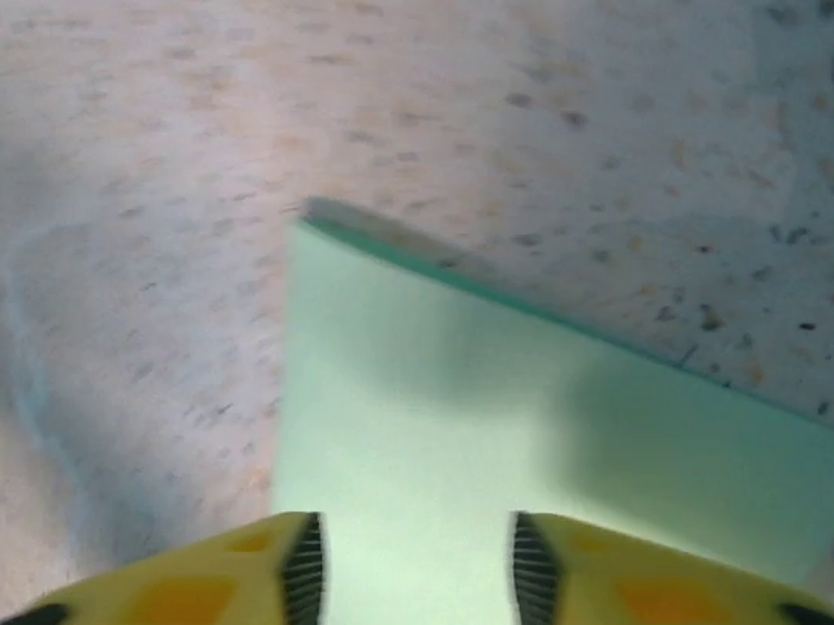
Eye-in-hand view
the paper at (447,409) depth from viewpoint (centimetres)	11.0
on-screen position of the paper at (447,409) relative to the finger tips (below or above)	above
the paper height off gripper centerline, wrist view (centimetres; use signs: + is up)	0.8
